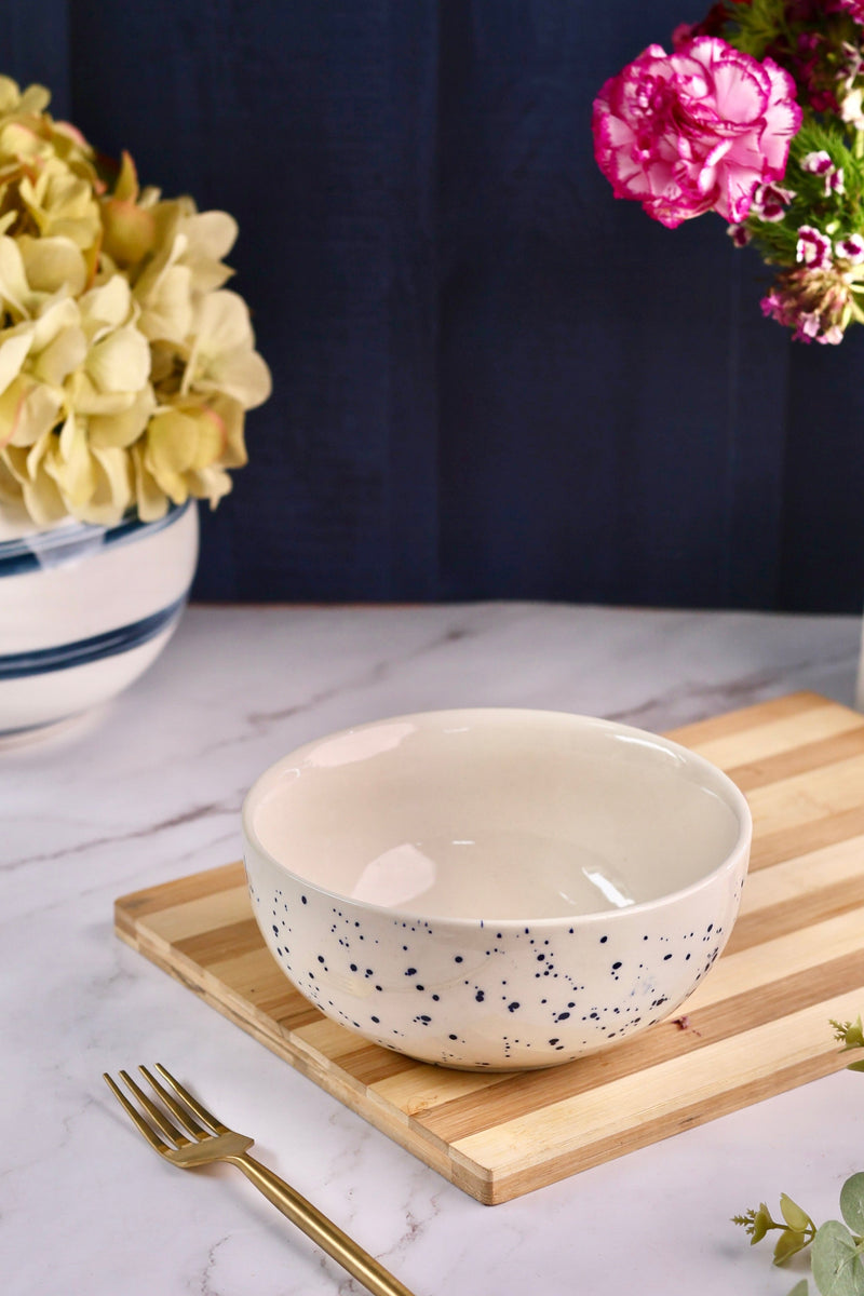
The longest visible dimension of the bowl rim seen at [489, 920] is 14.5 cm.
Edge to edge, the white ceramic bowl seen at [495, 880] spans 15.2 cm.
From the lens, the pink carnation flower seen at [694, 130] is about 82.4 cm away.
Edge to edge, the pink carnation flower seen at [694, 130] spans 6.1 cm.
